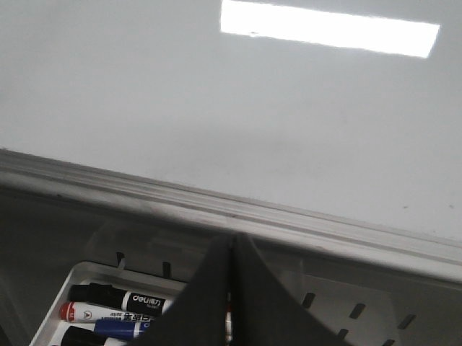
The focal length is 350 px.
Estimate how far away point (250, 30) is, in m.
0.201
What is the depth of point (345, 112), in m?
0.197
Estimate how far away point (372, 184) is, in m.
0.195
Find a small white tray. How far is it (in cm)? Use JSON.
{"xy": [87, 277], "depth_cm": 30.6}
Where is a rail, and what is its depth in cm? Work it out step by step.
Position in the image: (238, 205)
Edges: (228, 228), (235, 196)
Span in pixels = √((235 − 228)² + (228 − 196)²) = 33 px
Physical span ≈ 1.7 cm
Depth = focal length × physical span ÷ span in pixels = 350 × 1.7 ÷ 33 = 18.0 cm
